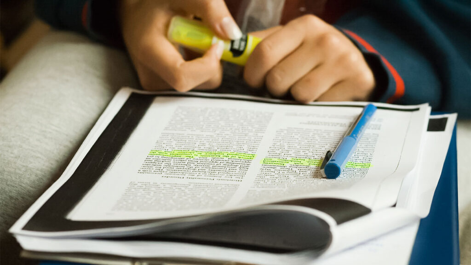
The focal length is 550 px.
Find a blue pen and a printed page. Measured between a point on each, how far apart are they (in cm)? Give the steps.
Blue pen: pixel (346, 145), depth: about 33.5 cm
Printed page: pixel (248, 158), depth: about 33.7 cm
Gap in the image plane: about 6.0 cm
Depth gap = 33.7 - 33.5 = 0.2 cm
Total distance = sqrt(gap in the image plane^2 + depth gap^2) = sqrt(6.0^2 + 0.2^2) = 6.0 cm
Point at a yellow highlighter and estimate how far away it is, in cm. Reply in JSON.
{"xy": [208, 38], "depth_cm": 39.7}
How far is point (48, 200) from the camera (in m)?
0.305
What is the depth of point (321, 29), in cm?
40.6
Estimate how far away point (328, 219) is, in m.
0.264
